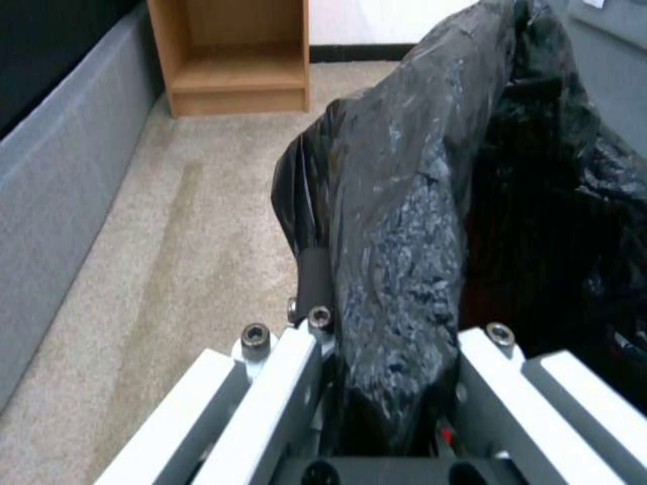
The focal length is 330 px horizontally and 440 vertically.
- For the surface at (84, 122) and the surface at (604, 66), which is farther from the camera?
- the surface at (604, 66)
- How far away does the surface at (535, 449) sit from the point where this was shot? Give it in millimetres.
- approximately 62 mm
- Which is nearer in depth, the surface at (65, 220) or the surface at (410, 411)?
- the surface at (410, 411)
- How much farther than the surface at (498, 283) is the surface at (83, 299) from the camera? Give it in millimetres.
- approximately 330 mm
